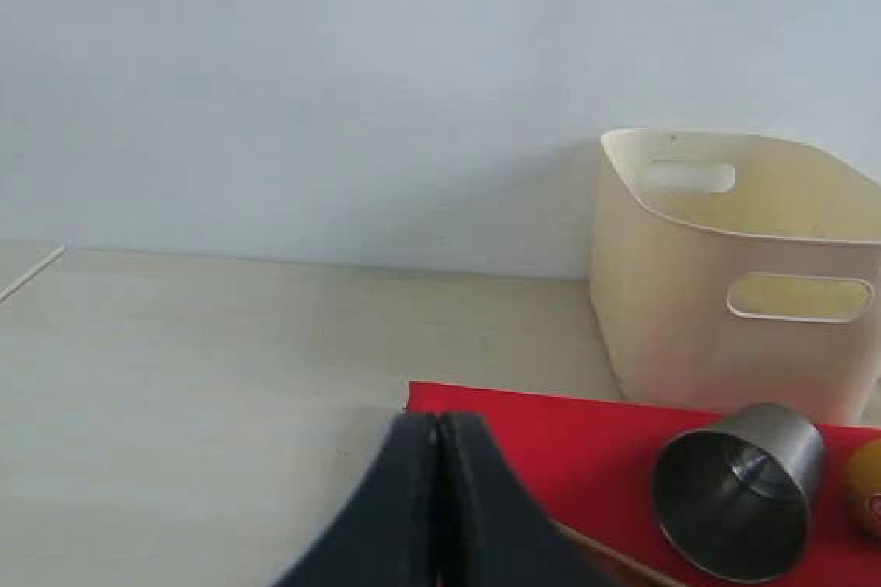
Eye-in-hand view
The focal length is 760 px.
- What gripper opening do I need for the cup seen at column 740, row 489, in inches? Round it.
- Approximately 3 inches.
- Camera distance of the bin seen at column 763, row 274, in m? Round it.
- Approximately 0.43 meters.
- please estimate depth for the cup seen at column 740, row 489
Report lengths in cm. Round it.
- It's about 41 centimeters away.
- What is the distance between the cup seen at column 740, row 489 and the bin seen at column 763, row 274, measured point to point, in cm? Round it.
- Best guess: 12 centimeters.
